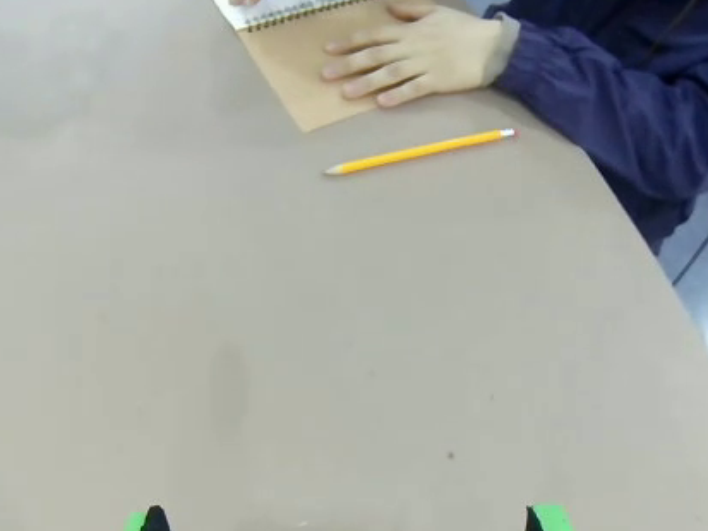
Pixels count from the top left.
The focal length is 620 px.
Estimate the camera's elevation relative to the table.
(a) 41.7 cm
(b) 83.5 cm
a
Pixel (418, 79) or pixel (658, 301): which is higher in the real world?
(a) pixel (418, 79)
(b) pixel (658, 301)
a
